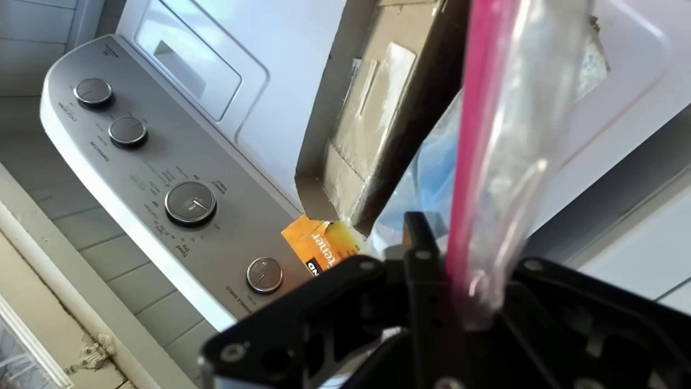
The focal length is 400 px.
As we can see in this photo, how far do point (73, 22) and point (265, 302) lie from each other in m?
0.740

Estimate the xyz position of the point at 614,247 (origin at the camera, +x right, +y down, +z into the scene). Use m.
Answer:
(0.316, 0.060, 0.470)

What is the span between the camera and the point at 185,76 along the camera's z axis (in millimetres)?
661

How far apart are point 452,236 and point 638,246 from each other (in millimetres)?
460

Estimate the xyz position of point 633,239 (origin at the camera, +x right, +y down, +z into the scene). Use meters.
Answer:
(0.331, 0.050, 0.460)

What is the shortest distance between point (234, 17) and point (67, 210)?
522 millimetres

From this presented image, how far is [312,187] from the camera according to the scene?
0.424 m

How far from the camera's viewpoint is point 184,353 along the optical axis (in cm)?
72.7

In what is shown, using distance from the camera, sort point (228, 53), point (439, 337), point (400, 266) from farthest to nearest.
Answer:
1. point (228, 53)
2. point (400, 266)
3. point (439, 337)

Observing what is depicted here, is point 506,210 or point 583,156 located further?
point 583,156

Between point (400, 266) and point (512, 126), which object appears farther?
point (400, 266)

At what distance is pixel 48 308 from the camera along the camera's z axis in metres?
0.652

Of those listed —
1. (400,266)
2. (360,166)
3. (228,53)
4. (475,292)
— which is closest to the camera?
(475,292)

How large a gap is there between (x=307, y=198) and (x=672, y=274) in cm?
42.3

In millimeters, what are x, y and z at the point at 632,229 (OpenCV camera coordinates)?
(329, 39, 458)

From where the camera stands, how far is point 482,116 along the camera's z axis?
0.108m

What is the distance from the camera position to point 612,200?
19.82 inches

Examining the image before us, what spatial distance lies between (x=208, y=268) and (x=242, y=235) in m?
0.065

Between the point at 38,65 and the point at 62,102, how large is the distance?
35.4 cm

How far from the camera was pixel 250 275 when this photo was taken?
1.796 feet

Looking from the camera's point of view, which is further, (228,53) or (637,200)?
(228,53)

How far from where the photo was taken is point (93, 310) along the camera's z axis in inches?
25.54

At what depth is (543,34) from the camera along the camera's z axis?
10.4 cm
